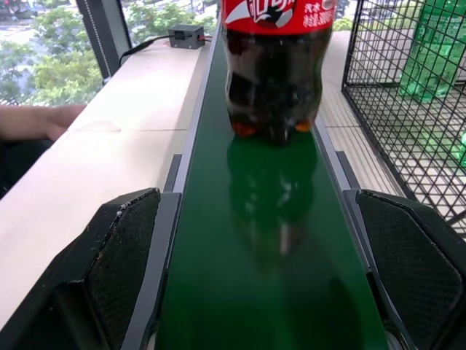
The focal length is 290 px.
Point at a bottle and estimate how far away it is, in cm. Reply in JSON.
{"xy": [275, 39], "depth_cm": 14.9}
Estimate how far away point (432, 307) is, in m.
0.063
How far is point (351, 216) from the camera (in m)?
0.129
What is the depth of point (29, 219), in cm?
24.1
